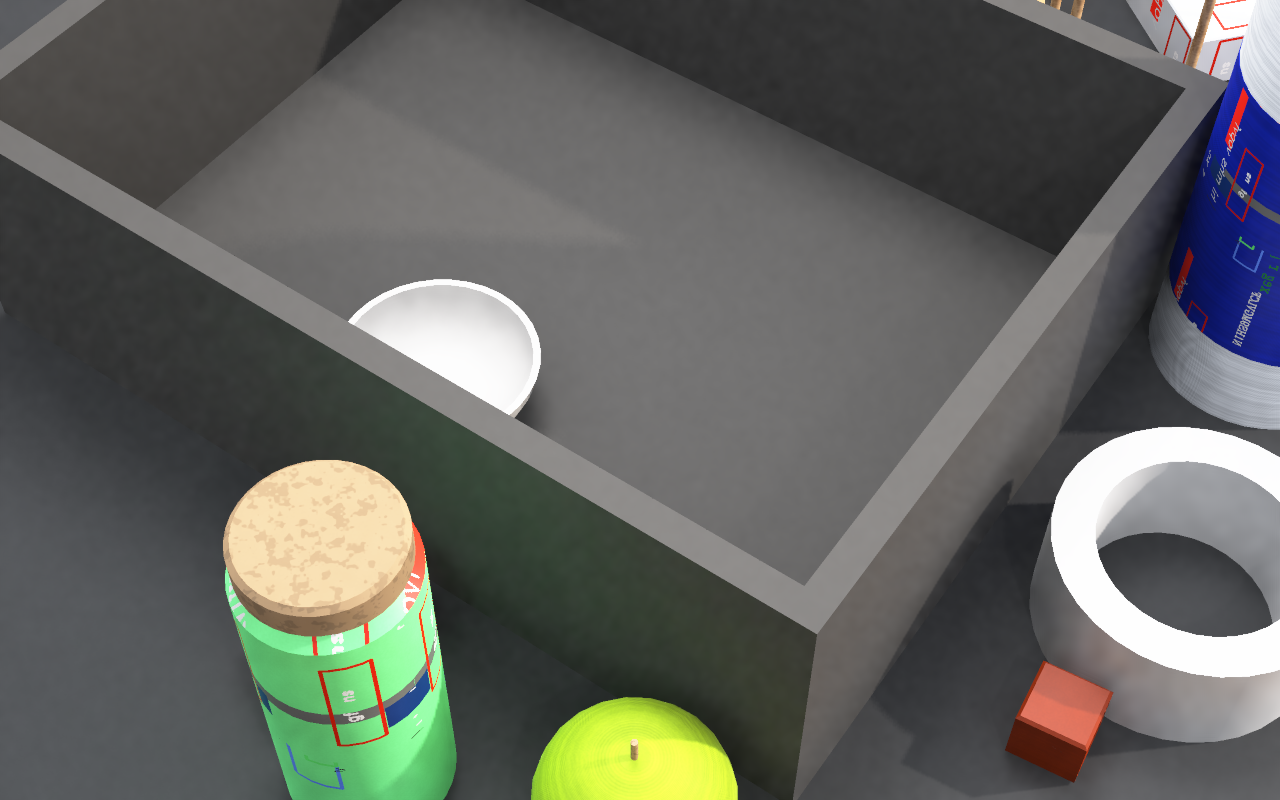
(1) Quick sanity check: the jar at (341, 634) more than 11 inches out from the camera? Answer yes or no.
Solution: yes
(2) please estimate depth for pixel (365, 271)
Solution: 32.7 inches
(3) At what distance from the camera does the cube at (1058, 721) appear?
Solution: 26.4 inches
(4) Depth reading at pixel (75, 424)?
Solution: 30.8 inches
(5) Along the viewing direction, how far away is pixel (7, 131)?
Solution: 28.2 inches
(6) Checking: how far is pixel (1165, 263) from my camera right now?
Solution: 31.8 inches
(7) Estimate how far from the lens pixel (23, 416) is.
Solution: 30.9 inches
